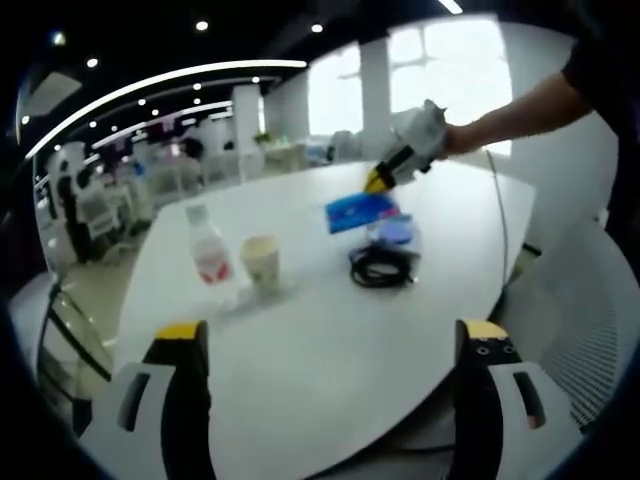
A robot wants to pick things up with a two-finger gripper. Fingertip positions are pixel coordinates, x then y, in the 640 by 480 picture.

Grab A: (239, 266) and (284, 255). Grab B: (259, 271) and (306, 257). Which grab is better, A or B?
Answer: A

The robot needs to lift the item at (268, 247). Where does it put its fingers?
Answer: [[238, 267], [285, 256]]

